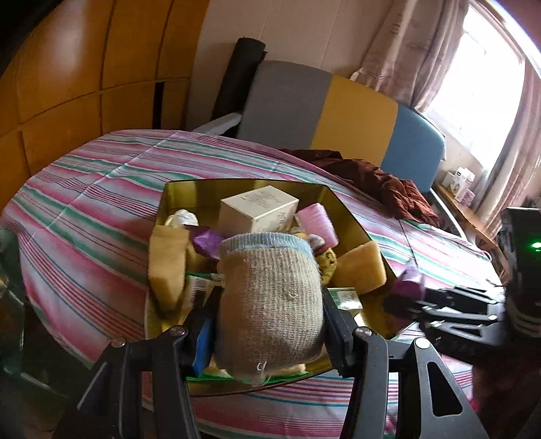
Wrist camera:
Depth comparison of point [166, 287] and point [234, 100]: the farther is point [234, 100].
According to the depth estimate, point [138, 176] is 0.353 m from the camera.
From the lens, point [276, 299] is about 0.085 m away.
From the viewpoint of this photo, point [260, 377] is 0.078 m away.
